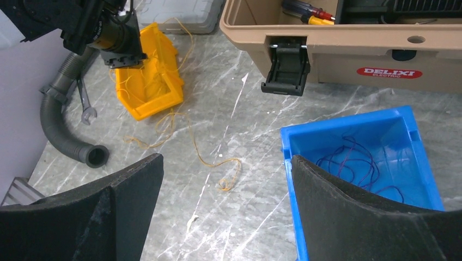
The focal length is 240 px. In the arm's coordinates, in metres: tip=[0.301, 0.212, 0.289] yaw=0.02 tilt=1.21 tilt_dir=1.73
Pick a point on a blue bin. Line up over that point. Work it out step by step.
Blue bin: at (348, 122)
Spot straight below the gripper: (292, 188)
Gap right in the picture ≈ 0.089 m
Gap up in the picture ≈ 0.068 m
Picture right, in the arm's axes = (cos(yaw), sin(yaw)) = (cos(0.02), sin(0.02)) = (1.000, 0.020)
Picture up, in the arm's axes = (-sin(yaw), cos(yaw)) = (-0.020, 1.000)
Move = gap right × picture right + gap up × picture up = 0.089 × (1.000, 0.020) + 0.068 × (-0.020, 1.000) = (0.088, 0.070) m
Target = tip + move = (0.301, 0.212) + (0.088, 0.070) = (0.389, 0.282) m
Distance to move = √(0.088² + 0.070²) = 0.112 m
Lined up to begin with (within 0.02 m)? 0.112 ≥ 0.02, so no
